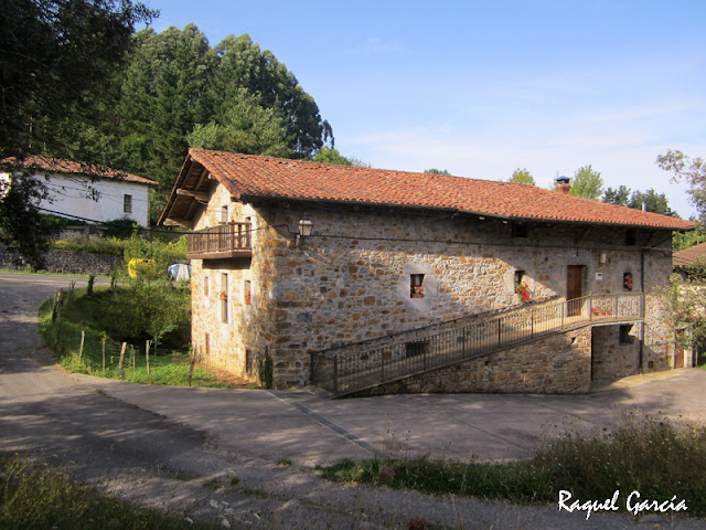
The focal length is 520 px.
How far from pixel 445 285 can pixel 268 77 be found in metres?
47.8

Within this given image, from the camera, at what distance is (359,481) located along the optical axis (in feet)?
22.4

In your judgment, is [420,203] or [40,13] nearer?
[40,13]

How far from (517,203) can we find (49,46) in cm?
1438

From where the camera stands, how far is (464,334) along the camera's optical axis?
14.8 meters

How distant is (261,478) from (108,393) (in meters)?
6.37

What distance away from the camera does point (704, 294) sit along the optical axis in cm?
1945

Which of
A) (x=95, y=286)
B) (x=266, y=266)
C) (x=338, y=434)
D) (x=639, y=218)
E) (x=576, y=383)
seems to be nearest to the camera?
(x=338, y=434)

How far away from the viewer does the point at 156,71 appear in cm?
4562

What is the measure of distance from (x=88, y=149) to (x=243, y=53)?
157 ft

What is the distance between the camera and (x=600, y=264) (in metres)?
18.8

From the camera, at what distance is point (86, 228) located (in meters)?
30.7

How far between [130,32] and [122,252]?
2366 cm

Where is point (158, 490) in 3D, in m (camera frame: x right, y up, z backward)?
(-2.40, -2.79, -6.36)

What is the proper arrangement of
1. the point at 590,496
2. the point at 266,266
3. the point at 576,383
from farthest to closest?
1. the point at 576,383
2. the point at 266,266
3. the point at 590,496

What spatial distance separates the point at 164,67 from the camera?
40.2m

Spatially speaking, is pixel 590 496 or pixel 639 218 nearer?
pixel 590 496

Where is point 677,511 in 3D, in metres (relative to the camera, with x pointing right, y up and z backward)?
(4.05, -3.07, -6.42)

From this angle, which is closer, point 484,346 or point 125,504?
point 125,504

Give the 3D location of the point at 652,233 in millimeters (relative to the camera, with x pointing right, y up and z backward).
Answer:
(11633, 1221, -20016)

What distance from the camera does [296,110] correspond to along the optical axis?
61.6 m

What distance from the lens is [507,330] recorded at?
621 inches

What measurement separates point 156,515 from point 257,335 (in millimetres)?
8679
